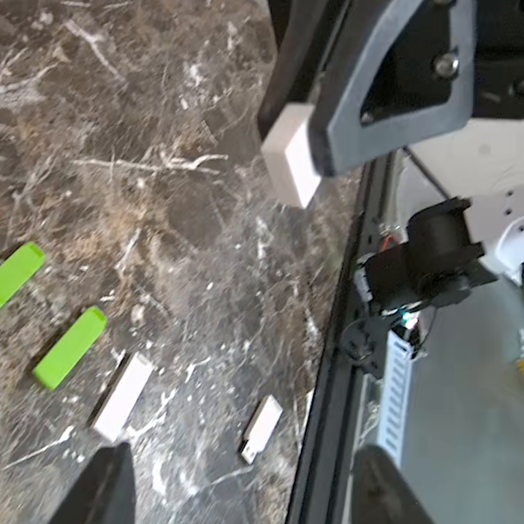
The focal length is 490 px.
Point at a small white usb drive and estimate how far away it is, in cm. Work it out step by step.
Location: (291, 161)
Opposite edges: (285, 106), (296, 207)
Span in pixels = √((296 − 285)² + (207 − 106)²) = 102 px
Physical span ≈ 2.3 cm
Distance from the camera = focal length × physical span ÷ span in pixels = 490 × 2.3 ÷ 102 = 11.0 cm
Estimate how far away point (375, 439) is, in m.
0.49
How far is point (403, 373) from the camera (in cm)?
56.6
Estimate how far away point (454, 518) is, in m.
0.53
